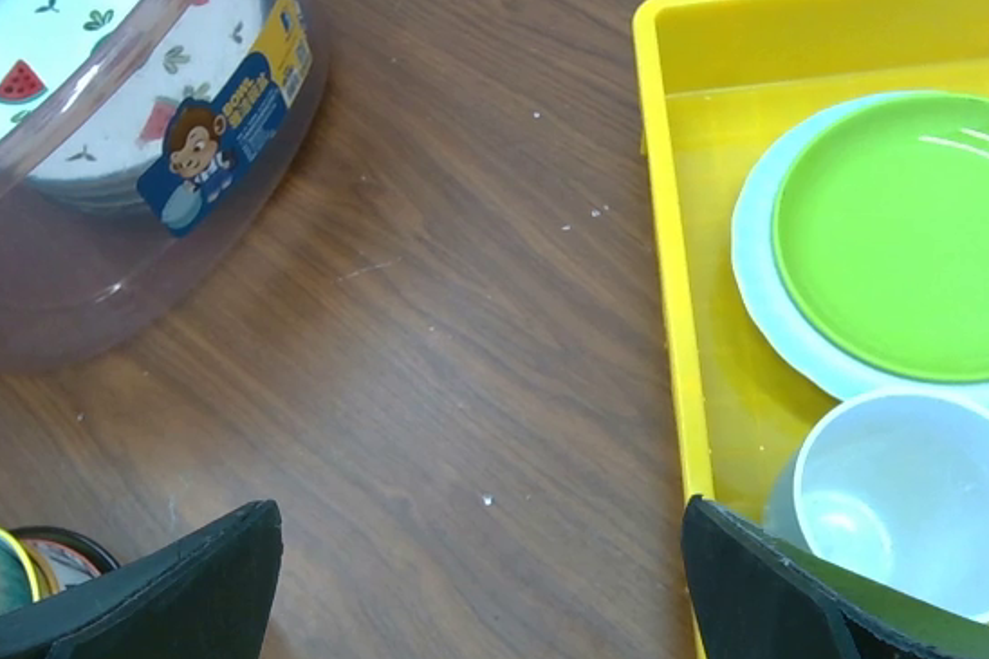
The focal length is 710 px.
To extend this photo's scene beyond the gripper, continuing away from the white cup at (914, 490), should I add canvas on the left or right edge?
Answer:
left
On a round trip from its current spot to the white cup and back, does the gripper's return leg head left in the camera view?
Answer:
yes
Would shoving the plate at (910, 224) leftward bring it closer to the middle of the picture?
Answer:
yes
